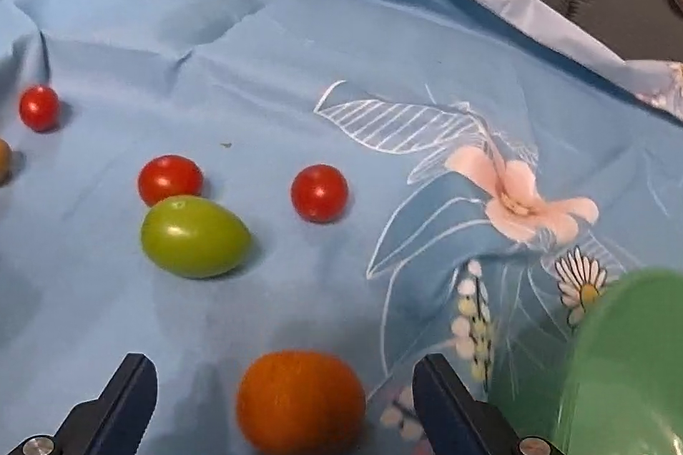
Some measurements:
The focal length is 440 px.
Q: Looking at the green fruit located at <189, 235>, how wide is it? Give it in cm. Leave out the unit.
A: 4.4
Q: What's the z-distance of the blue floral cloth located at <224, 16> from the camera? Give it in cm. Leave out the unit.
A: 29.4
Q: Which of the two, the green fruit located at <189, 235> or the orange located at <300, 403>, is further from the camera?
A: green fruit
